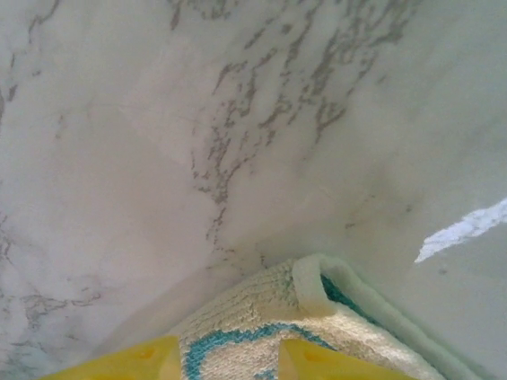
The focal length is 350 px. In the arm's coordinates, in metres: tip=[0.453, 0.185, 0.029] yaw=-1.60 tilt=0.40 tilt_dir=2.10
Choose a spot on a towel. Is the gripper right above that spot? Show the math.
Towel: at (310, 298)
Where the gripper would land: (240, 329)
Gap right in the picture ≈ 0.017 m
Gap up in the picture ≈ 0.020 m
Picture right, in the arm's axes = (cos(yaw), sin(yaw)) = (cos(-1.60), sin(-1.60)) = (-0.029, -1.000)
Picture up, in the arm's axes = (-sin(yaw), cos(yaw)) = (1.000, -0.029)
Move = gap right · picture right + gap up · picture up = 0.017 · (-0.029, -1.000) + 0.020 · (1.000, -0.029) = (0.020, -0.018) m
Target = tip + move = (0.453, 0.185) + (0.020, -0.018) = (0.473, 0.167) m
Distance to move = √(0.020² + (-0.018)²) = 0.027 m
Lined up (within 0.02 m)? 0.027 ≥ 0.02, so no
